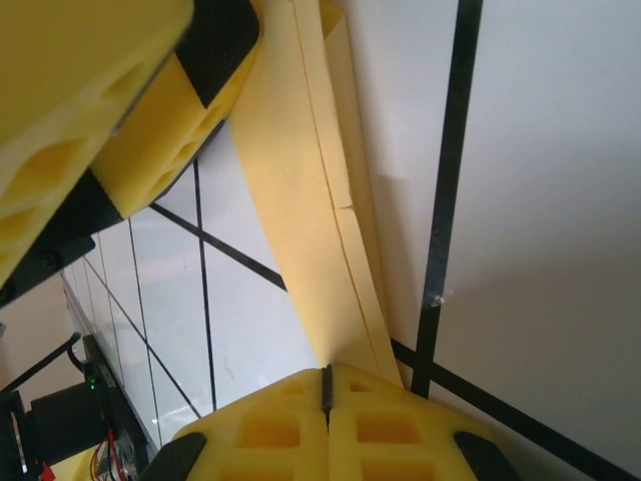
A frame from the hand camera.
At what distance from the camera does the surface at (156, 395) appear?
Answer:
26.3 cm
At what distance from the camera does the surface at (115, 268) appear?
Answer:
28.1 cm
At what distance from the camera does the surface at (403, 408) appear?
Answer:
7.1 cm
At what distance from the camera does the surface at (267, 156) appear?
Answer:
9.5 cm
